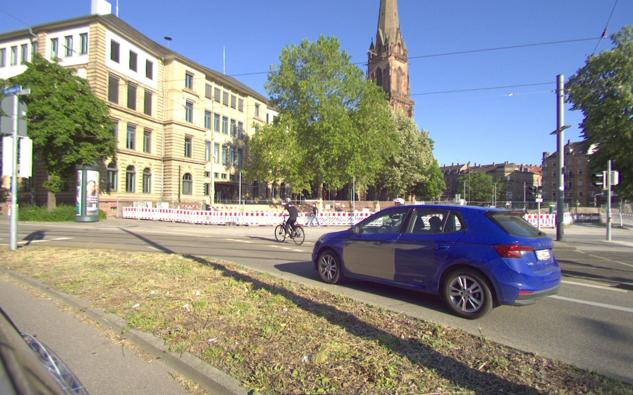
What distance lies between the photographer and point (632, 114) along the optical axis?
31601mm

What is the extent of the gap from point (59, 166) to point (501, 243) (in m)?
30.8

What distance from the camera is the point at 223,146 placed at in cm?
4977

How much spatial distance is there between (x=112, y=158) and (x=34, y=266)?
2632 cm

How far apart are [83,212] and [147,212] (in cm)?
470

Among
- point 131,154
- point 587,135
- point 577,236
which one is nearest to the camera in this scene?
point 577,236

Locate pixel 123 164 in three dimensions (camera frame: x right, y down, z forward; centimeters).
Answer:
(-2056, -341, 3595)

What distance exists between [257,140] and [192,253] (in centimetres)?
2588

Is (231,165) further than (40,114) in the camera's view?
Yes

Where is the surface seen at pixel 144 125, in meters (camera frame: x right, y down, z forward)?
(-19.73, -8.12, 38.79)

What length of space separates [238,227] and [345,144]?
575 inches

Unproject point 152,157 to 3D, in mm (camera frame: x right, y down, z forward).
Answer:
(-19207, -4526, 39652)

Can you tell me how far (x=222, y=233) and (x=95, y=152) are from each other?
2000 cm

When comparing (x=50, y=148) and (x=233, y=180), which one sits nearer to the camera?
(x=50, y=148)

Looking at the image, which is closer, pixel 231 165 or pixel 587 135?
pixel 587 135

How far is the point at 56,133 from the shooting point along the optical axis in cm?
2351

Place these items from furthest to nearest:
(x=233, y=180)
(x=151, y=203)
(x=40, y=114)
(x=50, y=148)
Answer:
(x=233, y=180) → (x=151, y=203) → (x=50, y=148) → (x=40, y=114)

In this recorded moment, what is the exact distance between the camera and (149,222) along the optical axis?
28.6m

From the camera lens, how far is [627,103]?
103 feet

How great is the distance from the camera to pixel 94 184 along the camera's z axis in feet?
85.9

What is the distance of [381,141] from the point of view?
3828cm

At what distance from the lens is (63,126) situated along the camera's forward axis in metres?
23.4

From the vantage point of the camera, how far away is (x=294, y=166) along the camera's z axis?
121 feet
